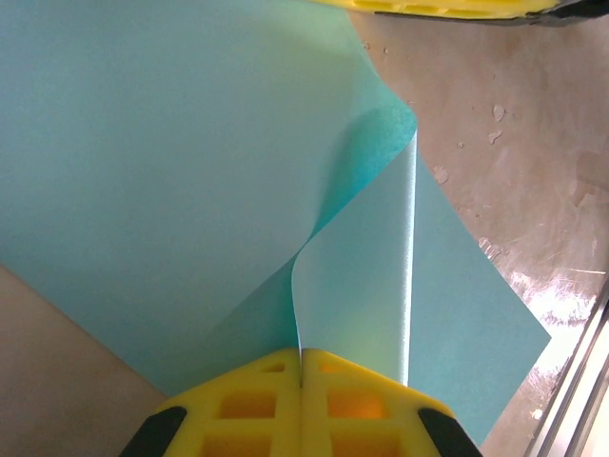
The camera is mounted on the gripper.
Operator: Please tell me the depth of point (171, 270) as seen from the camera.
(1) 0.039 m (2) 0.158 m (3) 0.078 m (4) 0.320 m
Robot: (3) 0.078 m
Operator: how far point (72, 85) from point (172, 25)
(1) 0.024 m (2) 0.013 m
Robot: (1) 0.024 m
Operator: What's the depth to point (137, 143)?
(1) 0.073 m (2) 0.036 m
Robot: (1) 0.073 m
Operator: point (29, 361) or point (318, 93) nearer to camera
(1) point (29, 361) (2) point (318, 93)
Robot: (1) point (29, 361)
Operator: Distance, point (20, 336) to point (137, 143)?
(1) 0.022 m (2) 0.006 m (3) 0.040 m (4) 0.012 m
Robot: (3) 0.040 m
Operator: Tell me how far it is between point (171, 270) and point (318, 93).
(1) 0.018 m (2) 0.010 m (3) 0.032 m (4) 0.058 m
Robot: (4) 0.058 m
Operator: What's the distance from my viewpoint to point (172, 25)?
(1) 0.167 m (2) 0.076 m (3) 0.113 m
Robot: (2) 0.076 m
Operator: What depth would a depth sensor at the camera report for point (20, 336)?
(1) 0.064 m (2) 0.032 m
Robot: (1) 0.064 m
